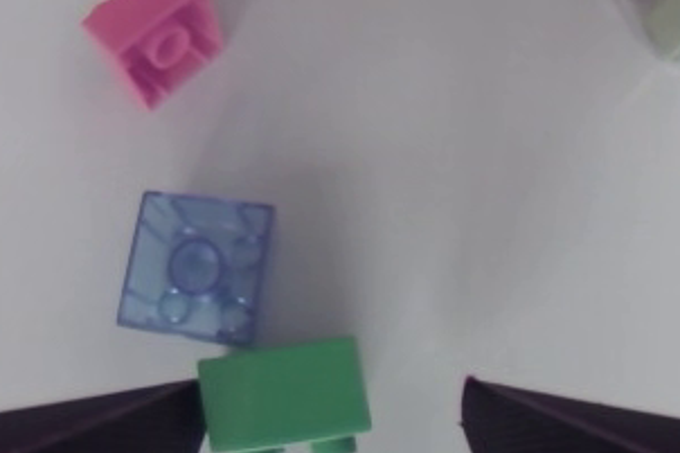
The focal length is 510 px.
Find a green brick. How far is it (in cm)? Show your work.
Pixel: (289, 395)
Edges: (277, 349), (291, 445)
Span in the image = sqrt((291 - 277)^2 + (445 - 349)^2) = 97 px
Physical span: about 1.9 cm
Distance = focal length * physical span / span in the image = 510 * 1.9 / 97 = 10.0 cm
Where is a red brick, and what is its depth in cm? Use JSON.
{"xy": [154, 32], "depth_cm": 12.0}
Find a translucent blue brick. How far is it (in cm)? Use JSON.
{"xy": [197, 267], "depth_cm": 11.0}
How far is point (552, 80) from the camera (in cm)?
14.9
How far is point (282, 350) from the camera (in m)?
0.097
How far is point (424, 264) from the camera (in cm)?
13.4
